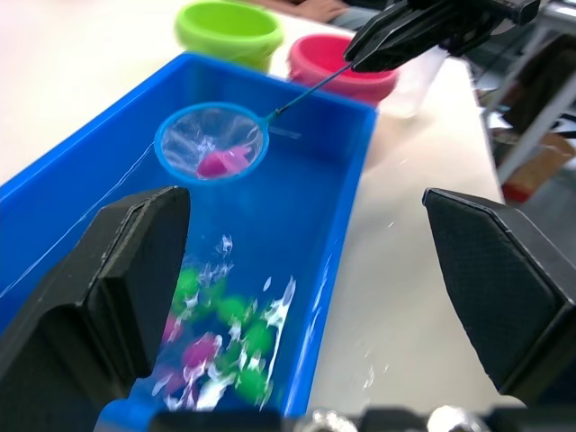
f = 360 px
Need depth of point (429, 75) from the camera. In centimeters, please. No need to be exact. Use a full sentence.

The distance between the lens and point (429, 75) is 45 cm.

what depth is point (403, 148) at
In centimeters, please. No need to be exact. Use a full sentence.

Measured from the camera, point (403, 148) is 45 cm away.

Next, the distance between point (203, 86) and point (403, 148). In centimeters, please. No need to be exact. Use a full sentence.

The distance from point (203, 86) to point (403, 148) is 26 cm.

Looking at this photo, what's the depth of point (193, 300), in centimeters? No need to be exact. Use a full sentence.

Point (193, 300) is at a depth of 22 cm.

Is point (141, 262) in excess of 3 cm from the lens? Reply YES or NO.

YES.

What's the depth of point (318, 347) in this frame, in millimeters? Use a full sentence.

The estimated depth of point (318, 347) from the camera is 169 mm.

